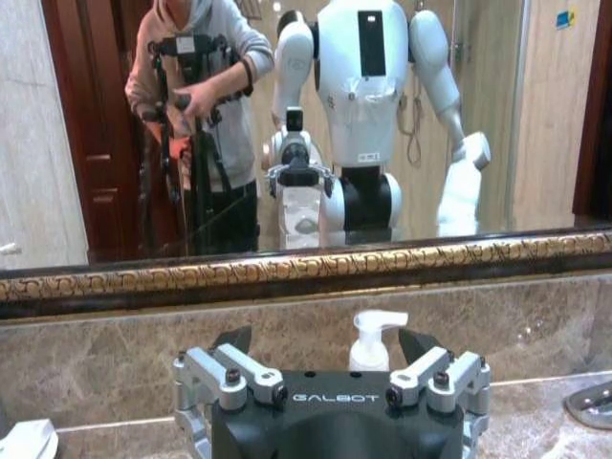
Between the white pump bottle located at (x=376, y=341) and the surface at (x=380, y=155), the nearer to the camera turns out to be the white pump bottle located at (x=376, y=341).
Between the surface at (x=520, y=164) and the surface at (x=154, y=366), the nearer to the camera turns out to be the surface at (x=154, y=366).
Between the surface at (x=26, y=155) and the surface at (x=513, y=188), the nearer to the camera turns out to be the surface at (x=26, y=155).
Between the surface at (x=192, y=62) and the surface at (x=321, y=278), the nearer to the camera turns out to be the surface at (x=321, y=278).
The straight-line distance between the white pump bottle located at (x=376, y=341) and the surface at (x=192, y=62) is 0.836 metres.
